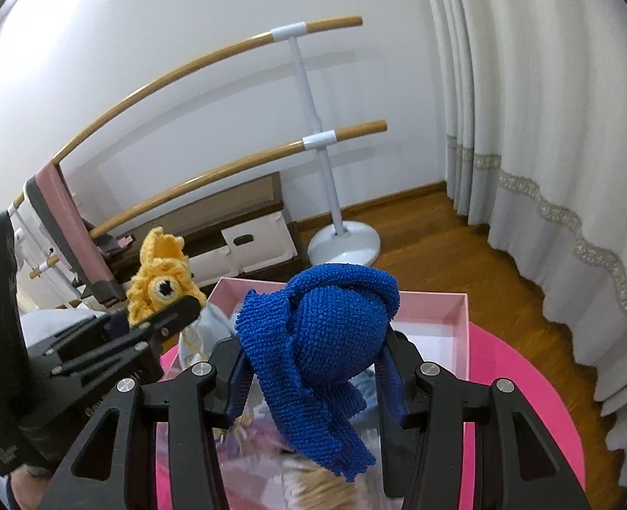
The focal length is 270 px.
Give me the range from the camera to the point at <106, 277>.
Somewhere near 111.5 centimetres.

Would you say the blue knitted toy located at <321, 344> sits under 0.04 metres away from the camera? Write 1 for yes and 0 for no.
0

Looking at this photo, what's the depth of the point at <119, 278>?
The point at <119, 278> sits about 121.0 centimetres away.

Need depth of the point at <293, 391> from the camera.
8.5 centimetres from the camera.

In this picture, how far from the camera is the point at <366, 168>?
Somewhere near 145.7 centimetres.

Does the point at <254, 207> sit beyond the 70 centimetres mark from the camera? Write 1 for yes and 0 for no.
1

